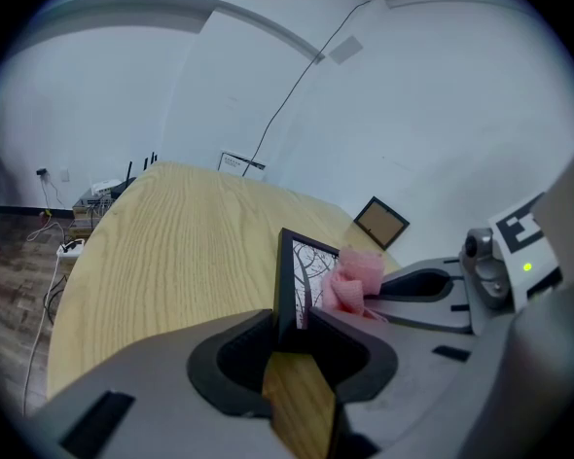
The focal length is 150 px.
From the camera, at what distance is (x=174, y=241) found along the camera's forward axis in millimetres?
127

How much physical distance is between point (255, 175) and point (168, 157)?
526mm

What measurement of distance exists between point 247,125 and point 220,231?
0.83 m

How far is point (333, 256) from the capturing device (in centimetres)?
21.5

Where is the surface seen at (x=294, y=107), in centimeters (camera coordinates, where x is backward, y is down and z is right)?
(-73.1, -72.6, 4.3)

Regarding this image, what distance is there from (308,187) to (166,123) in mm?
838

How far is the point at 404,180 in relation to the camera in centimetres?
37.5

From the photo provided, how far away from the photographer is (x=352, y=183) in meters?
0.53

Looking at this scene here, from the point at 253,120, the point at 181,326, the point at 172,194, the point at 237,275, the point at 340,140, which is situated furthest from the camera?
the point at 253,120

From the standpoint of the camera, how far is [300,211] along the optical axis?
1.107 feet

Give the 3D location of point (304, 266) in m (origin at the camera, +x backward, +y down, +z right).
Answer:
(-0.169, 0.044, 0.020)

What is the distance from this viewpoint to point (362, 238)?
1.279 ft

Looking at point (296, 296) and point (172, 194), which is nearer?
point (296, 296)

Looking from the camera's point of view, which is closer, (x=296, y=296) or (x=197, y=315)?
(x=197, y=315)

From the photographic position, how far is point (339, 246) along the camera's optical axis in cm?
28.1

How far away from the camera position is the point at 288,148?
88.9cm

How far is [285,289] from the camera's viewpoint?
0.425 feet

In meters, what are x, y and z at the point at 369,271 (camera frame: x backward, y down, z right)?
(-0.115, 0.036, 0.071)

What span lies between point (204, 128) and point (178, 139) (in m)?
0.16

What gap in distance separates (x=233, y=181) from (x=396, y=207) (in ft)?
1.55

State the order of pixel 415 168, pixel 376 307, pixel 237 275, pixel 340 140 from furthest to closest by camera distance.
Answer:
pixel 340 140 > pixel 415 168 > pixel 237 275 > pixel 376 307

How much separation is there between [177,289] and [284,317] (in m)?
0.09
